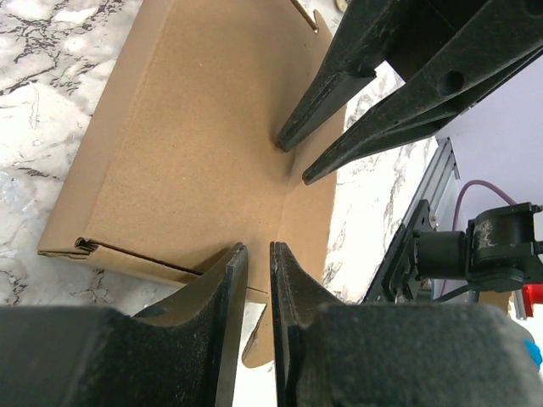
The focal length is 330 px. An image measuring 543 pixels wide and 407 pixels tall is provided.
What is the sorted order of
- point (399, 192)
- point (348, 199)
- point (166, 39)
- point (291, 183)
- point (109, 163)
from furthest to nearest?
point (399, 192)
point (348, 199)
point (291, 183)
point (166, 39)
point (109, 163)

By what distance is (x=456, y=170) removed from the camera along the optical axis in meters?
0.67

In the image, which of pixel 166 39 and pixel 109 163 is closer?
pixel 109 163

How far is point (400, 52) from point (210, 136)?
104 mm

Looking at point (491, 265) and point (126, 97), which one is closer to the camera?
point (126, 97)

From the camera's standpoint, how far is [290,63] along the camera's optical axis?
0.640 ft

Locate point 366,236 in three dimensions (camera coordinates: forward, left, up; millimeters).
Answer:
(363, -100, -31)

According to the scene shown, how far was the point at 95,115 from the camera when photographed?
15.3 cm

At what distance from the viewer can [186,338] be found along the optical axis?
0.05 metres

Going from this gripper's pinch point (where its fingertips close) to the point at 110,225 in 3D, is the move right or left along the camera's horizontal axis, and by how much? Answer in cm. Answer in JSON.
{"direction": "left", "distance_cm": 4.7}

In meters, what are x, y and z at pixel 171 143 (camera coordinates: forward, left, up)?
(0.131, 0.040, 0.025)

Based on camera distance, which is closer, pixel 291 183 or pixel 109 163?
pixel 109 163

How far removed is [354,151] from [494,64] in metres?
0.07

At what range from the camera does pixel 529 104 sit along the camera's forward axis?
1.797 feet

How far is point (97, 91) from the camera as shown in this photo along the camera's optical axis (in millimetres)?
161

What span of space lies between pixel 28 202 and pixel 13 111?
38 millimetres

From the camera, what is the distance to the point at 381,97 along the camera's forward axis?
0.43m

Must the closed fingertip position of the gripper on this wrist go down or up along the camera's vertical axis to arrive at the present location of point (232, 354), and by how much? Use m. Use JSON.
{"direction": "down", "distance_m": 0.028}

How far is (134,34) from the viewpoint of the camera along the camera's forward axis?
16.2cm

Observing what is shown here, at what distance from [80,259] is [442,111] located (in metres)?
0.16

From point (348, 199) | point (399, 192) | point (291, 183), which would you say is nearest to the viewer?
point (291, 183)

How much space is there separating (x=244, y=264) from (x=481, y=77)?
0.365 ft

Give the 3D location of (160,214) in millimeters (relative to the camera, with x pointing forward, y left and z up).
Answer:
(124, 42, -3)

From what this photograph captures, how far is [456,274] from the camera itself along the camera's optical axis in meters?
0.40

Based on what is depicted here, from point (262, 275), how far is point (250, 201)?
3.7 cm

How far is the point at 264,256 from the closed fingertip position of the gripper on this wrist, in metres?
0.02

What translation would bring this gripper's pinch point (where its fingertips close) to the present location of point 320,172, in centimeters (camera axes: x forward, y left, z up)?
(1.7, -3.0, 3.6)
